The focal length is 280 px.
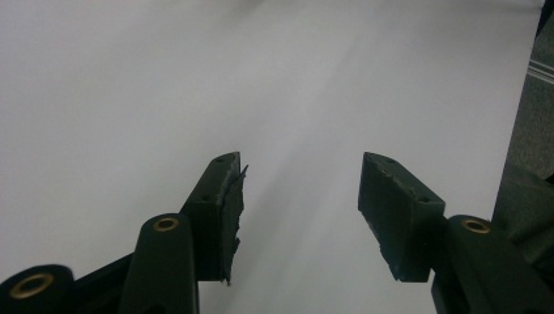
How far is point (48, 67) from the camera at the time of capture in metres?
0.259

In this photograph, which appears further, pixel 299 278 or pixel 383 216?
pixel 299 278

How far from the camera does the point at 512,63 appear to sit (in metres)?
0.276

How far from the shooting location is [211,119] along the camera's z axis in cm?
23.9

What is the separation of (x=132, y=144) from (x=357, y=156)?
181mm

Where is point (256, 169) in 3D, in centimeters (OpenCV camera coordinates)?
(-1.6, 0.9, 22.0)

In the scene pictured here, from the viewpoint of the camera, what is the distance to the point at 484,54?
27.9 cm

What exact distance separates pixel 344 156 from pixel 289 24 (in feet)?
0.510

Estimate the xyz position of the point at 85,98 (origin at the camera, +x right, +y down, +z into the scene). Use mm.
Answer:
(-167, -51, 245)

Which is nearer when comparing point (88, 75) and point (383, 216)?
point (383, 216)

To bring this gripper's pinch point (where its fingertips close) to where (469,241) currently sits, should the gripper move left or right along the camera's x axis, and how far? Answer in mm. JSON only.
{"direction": "right", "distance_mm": 32}

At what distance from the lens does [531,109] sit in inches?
40.77

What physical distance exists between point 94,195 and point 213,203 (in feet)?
0.593

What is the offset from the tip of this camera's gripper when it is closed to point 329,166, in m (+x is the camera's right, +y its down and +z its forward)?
(0.032, 0.000, 0.110)

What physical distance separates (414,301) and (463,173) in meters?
0.108

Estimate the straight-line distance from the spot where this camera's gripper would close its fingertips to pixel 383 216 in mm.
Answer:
38

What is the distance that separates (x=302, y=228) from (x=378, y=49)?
19.2 cm

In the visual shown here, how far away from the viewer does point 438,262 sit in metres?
0.070

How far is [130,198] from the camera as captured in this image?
0.208 m

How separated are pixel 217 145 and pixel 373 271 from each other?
14.7cm

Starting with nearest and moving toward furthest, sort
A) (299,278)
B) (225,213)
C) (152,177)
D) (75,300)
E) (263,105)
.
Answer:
(75,300), (225,213), (299,278), (152,177), (263,105)

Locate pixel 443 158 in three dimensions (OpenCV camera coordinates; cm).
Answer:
(13.5, 0.1, 22.9)

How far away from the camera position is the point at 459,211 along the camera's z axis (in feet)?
0.692

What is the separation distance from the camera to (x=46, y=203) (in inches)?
8.05

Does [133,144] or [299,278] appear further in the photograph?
[133,144]

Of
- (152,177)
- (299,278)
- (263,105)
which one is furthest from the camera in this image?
(263,105)

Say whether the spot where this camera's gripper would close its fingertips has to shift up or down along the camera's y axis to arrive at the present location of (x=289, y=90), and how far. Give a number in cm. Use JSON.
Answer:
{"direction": "up", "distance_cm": 6.7}
